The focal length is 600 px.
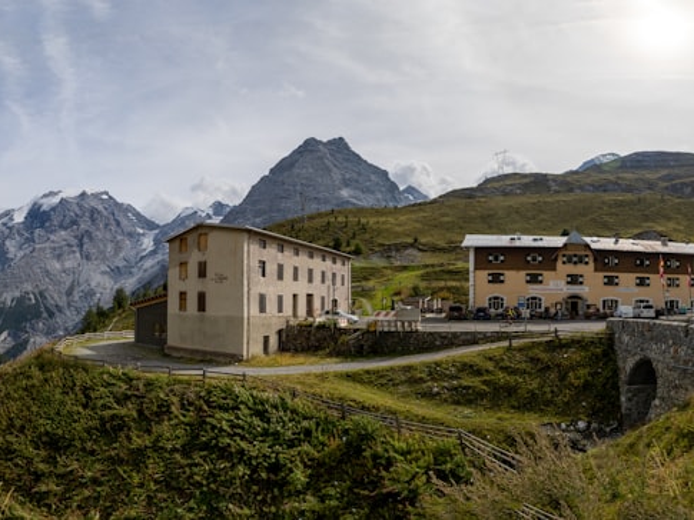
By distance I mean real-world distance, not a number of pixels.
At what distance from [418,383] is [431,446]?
10.1 metres

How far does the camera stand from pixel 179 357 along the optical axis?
41897 mm

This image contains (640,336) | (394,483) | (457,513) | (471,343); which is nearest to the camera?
(457,513)

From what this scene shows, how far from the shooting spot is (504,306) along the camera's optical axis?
61.0 m

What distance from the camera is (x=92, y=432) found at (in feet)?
87.5

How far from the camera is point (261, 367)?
36748mm

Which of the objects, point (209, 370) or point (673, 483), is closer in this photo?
point (673, 483)

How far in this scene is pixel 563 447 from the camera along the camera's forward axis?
1425cm

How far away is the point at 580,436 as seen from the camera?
1192 inches

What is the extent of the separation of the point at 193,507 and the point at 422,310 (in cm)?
4777

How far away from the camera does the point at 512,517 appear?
539 inches

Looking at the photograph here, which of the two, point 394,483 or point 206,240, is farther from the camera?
point 206,240

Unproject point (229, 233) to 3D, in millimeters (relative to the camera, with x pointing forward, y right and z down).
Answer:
(40411, -8198, -1785)

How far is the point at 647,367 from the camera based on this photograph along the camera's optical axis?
106ft

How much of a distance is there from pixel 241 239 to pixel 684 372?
83.5ft

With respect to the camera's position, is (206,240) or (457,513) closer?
(457,513)

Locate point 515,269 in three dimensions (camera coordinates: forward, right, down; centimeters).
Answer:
(6122, 1598, 95)

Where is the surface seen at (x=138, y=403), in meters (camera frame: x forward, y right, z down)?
(27.97, -10.21, 7.01)

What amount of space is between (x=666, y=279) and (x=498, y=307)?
1738 centimetres

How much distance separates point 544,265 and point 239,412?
4237 centimetres

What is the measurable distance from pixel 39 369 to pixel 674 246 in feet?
206

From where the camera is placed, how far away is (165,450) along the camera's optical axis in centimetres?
2483

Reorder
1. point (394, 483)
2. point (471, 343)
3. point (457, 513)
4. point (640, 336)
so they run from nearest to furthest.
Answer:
point (457, 513), point (394, 483), point (640, 336), point (471, 343)
